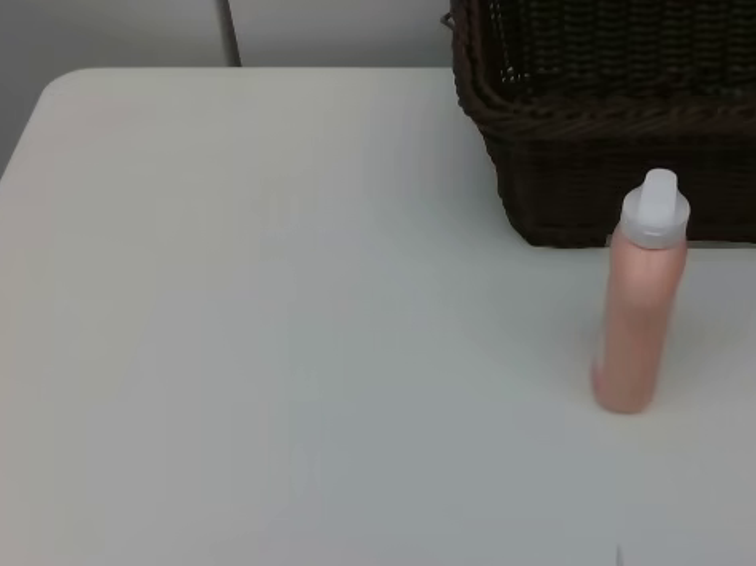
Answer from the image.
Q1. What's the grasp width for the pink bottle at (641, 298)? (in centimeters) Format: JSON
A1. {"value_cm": 3}

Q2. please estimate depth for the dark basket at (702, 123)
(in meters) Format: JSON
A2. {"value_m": 0.46}

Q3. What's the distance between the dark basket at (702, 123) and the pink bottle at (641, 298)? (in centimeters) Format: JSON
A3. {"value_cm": 11}

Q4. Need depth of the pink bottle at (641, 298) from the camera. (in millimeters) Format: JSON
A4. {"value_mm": 408}

